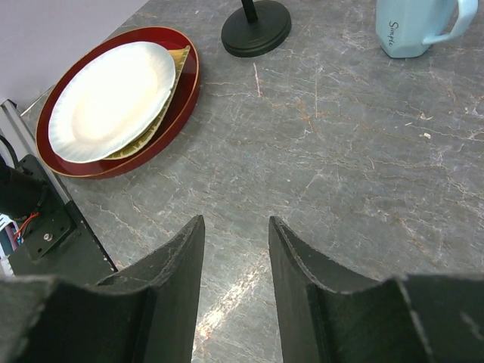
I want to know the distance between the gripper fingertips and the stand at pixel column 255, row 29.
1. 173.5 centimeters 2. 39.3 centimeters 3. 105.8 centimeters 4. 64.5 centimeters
2.
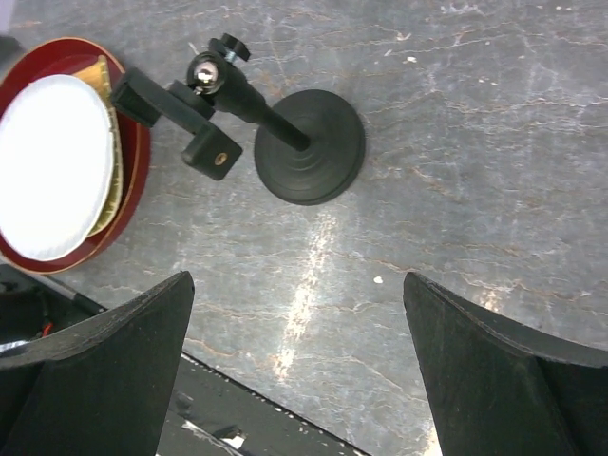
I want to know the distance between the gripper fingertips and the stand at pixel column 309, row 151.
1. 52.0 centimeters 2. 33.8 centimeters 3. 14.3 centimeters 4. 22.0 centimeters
4.
